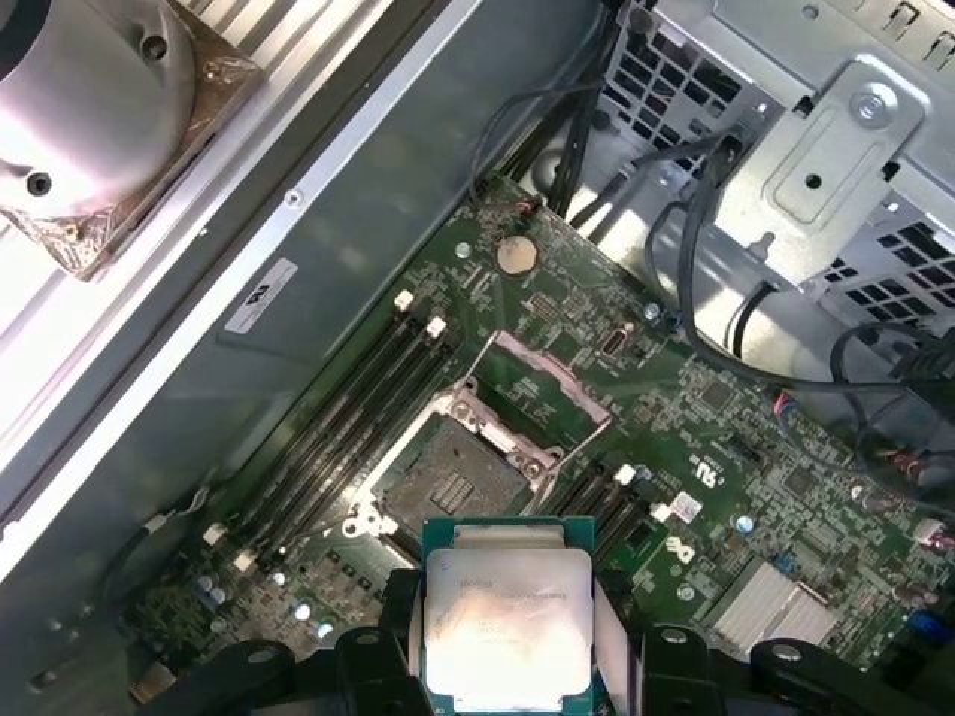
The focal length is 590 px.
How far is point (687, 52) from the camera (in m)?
0.23
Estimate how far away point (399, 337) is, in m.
0.30
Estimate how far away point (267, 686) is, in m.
0.10
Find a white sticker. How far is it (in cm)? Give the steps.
Location: (264, 296)
Edge pixels: (233, 332), (290, 261)
Span in the image = sqrt((290 - 233)^2 + (332 - 261)^2) = 91 px
True span ≈ 3.0 cm
Distance = focal length * true span / span in the image = 590 * 3.0 / 91 = 19.5 cm
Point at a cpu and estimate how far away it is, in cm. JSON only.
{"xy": [506, 624], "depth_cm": 15.1}
